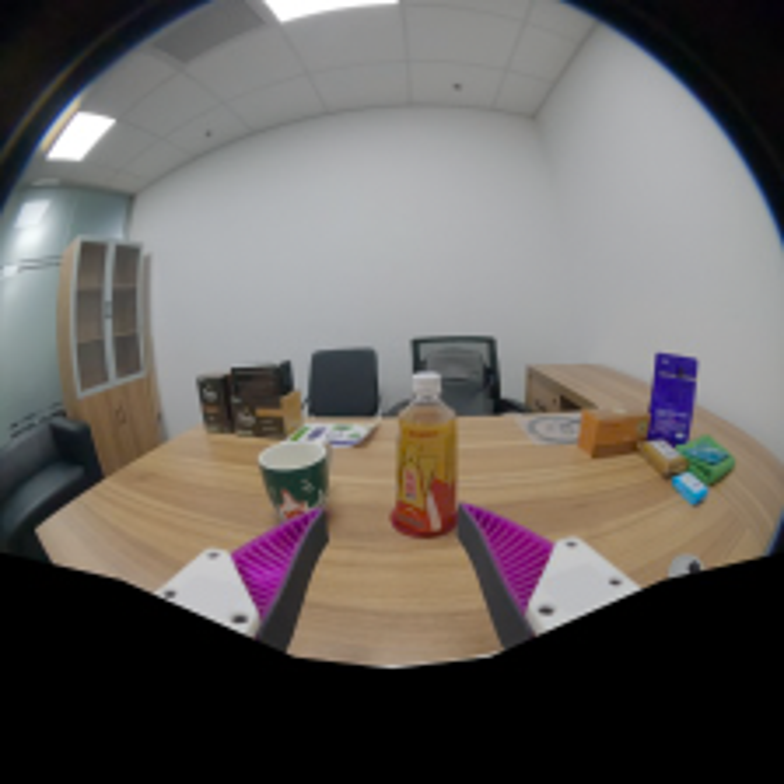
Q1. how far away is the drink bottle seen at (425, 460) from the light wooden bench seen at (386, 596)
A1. 15.0cm

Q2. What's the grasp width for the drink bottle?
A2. 6.5cm

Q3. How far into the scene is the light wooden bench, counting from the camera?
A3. 24.5cm

